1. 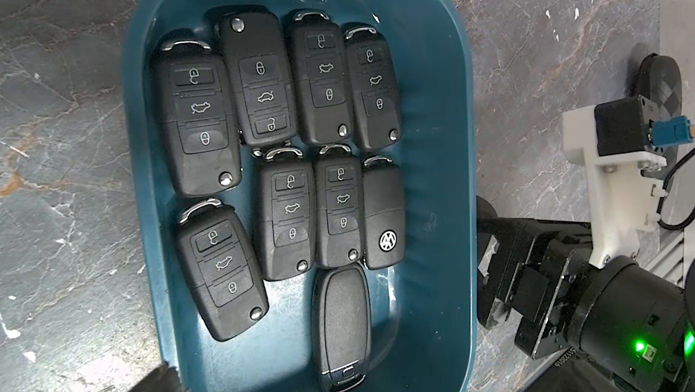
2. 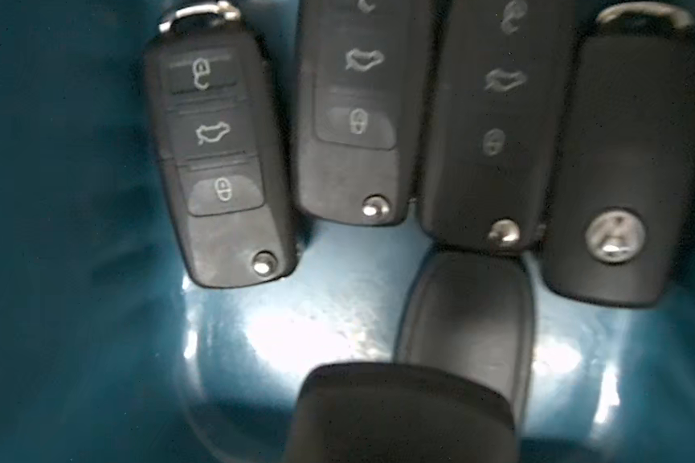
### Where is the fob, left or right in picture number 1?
left

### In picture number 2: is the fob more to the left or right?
right

